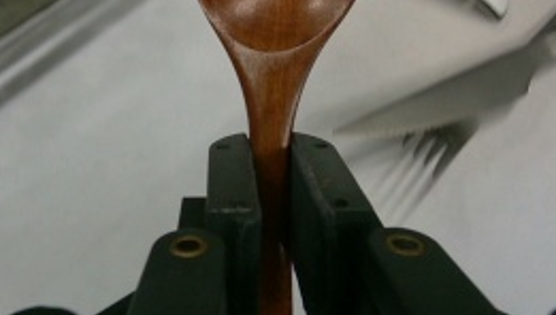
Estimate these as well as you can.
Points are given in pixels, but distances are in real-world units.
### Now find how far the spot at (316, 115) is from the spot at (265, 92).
About 11.0 cm

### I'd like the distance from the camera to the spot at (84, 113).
About 18.0 cm

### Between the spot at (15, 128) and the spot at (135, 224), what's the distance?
About 6.1 cm

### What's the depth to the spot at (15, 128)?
About 17.2 cm

